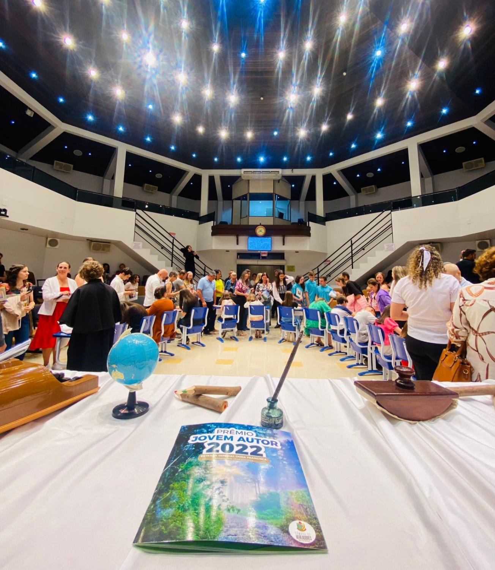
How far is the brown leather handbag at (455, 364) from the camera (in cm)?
140.1
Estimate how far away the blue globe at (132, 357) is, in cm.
79.8
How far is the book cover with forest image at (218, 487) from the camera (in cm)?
47.3
